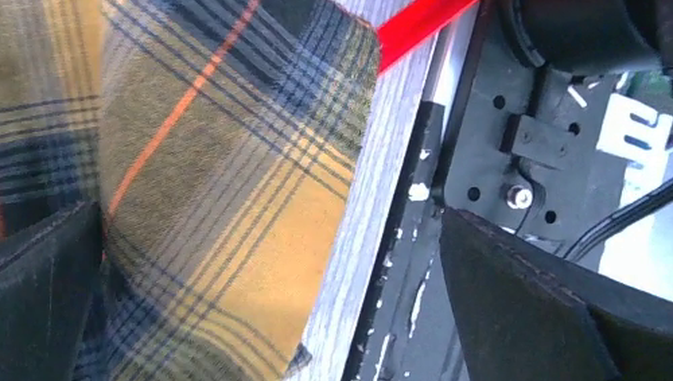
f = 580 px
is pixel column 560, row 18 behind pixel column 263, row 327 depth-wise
Yes

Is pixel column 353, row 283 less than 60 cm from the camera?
Yes

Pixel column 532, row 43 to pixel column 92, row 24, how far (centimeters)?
17.4 cm

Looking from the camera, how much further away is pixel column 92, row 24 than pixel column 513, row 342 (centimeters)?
4.0 cm

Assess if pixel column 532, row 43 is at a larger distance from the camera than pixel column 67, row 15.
Yes

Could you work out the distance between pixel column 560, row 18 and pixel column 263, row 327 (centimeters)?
16.5 cm

